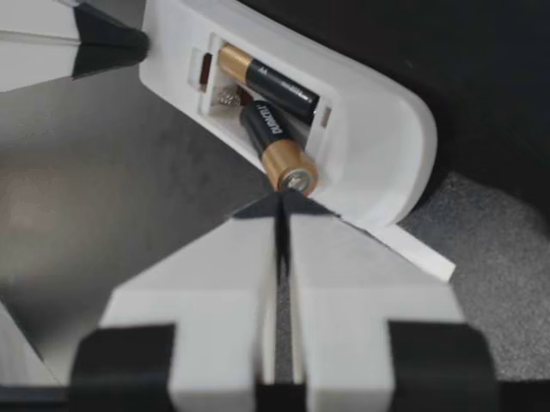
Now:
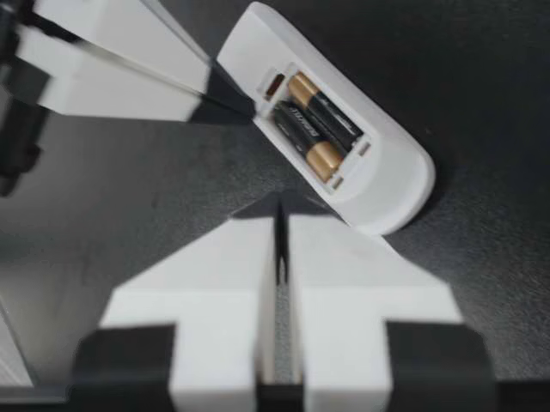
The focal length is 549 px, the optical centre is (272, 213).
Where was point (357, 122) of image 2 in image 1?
[306, 84]
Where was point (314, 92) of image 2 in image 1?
[248, 62]
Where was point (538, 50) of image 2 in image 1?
out of view
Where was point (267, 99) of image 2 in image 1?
[202, 90]
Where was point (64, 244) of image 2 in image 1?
[88, 309]
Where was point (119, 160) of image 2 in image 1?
[105, 207]
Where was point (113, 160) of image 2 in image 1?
[99, 208]
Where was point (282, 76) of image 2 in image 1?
[209, 56]
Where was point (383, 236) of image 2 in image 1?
[397, 222]
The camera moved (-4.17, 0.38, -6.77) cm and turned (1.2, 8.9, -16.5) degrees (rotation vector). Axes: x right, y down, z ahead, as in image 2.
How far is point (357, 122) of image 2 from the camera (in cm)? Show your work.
Same point in image 1: (306, 84)
Lens distortion: small
Corrected for the turn = (306, 84) rotated by (-1.2, -8.9, 16.5) degrees = (255, 99)
Parallax in x = 255 - 357 = -102 px
Pixels from centre = 255 - 272 = -17 px
Depth = (focal length * move right - pixels from centre * move ahead) / parallax = (549 * (-4.17) - (-17) * (-6.77)) / (-102) = (-2289.33 - 115.09) / (-102) = -2404.42 / (-102) = 23.6 cm
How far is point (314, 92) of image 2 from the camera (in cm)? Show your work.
Same point in image 1: (248, 62)
Lens distortion: small
Corrected for the turn = (248, 62) rotated by (-1.2, -8.9, 16.5) degrees = (206, 59)
Parallax in x = 206 - 314 = -108 px
Pixels from centre = 206 - 272 = -66 px
Depth = (focal length * move right - pixels from centre * move ahead) / parallax = (549 * (-4.17) - (-66) * (-6.77)) / (-108) = (-2289.33 - 446.82) / (-108) = -2736.15 / (-108) = 25.3 cm
